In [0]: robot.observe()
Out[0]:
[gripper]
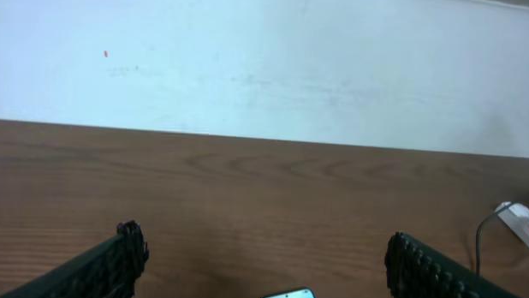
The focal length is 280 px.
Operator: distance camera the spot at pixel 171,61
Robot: 54.7 cm
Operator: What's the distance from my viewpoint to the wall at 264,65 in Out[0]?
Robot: 56.9 cm
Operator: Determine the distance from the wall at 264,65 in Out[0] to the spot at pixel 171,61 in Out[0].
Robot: 18.3 cm
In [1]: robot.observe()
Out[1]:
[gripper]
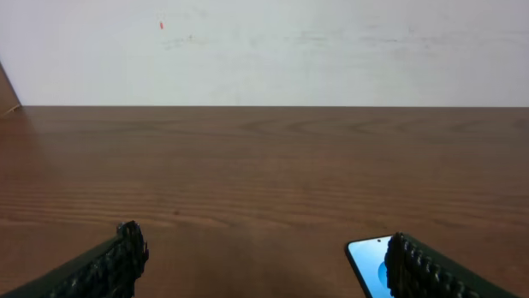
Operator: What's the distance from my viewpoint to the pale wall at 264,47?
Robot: 55.6 cm
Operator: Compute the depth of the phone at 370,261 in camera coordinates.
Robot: 27.0 cm
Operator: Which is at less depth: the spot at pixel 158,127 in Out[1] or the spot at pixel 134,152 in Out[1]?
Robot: The spot at pixel 134,152 in Out[1]
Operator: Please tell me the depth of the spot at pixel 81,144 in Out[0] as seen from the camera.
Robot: 56.0 cm
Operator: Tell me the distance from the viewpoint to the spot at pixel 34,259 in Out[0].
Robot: 36.5 cm
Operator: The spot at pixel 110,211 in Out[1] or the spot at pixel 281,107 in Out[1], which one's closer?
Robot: The spot at pixel 110,211 in Out[1]
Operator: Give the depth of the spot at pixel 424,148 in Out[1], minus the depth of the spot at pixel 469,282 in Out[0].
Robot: 40.2 cm
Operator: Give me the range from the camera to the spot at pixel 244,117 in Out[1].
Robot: 57.4 cm
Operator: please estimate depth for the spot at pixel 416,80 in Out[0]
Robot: 62.1 cm
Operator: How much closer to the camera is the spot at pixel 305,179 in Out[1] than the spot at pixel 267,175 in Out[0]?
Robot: 17.8 cm
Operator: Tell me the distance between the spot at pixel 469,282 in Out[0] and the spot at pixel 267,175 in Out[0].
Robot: 51.1 cm
